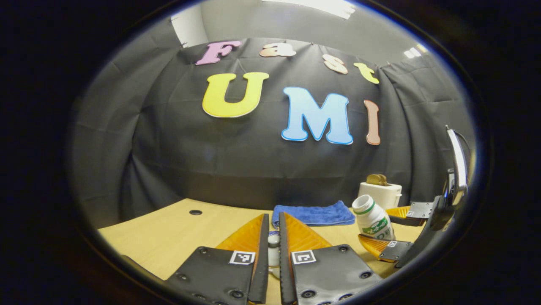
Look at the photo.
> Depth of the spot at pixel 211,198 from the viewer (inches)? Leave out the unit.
24.1
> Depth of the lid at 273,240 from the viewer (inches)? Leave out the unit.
3.3
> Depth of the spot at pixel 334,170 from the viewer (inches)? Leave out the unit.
24.2
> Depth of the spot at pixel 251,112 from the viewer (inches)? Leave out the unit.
24.2
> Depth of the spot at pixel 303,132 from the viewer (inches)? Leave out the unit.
24.3
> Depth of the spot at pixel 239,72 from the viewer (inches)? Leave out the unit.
25.0
